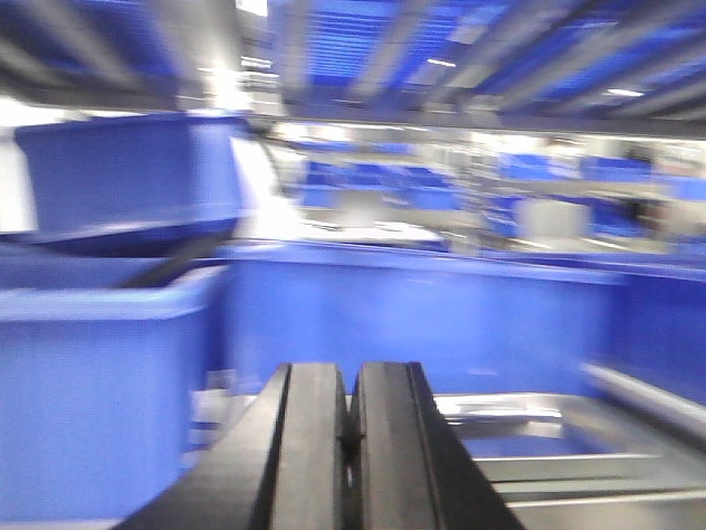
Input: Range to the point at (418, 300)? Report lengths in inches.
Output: About 26.3 in
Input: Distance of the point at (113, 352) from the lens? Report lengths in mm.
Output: About 405 mm
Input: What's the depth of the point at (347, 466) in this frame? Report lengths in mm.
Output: About 93 mm
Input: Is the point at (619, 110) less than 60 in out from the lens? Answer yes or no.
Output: Yes
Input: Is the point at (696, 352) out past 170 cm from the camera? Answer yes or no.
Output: No
